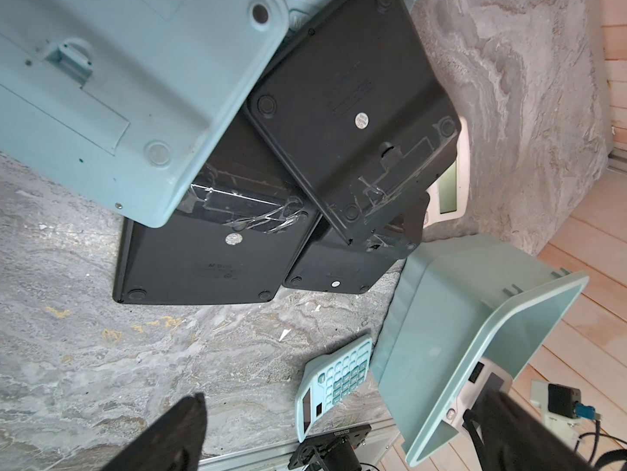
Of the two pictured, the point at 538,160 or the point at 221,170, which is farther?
the point at 538,160

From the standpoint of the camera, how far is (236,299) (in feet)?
0.91

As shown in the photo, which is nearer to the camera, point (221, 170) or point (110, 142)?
point (110, 142)

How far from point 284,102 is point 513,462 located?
7.38 inches

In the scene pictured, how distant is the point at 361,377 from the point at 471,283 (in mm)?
262

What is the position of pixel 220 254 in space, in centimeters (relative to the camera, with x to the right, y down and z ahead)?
(-7.0, 1.4, 23.2)

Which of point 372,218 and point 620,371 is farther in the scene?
point 620,371

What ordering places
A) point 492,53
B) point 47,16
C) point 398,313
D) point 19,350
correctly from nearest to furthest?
point 47,16
point 19,350
point 492,53
point 398,313

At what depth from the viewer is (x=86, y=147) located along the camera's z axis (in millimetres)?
150

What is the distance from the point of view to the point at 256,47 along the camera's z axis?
0.16 meters

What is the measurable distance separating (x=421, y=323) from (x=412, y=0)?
308 millimetres

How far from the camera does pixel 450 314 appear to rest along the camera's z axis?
0.31 metres

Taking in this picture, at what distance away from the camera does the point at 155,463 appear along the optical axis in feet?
0.25

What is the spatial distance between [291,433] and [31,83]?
521mm

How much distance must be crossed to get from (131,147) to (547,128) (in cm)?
49.2

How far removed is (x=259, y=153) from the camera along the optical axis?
19.8 centimetres

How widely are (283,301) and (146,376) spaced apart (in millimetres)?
143

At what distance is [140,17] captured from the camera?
0.14 metres

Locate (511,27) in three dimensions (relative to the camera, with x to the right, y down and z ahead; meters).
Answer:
(0.198, -0.194, 0.273)

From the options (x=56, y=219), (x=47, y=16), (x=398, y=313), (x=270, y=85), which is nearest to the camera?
(x=47, y=16)

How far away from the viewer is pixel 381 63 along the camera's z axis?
0.600 feet

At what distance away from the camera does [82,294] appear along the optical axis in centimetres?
23.3

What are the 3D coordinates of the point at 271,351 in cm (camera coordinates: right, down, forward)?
(-4.9, 13.2, 36.0)
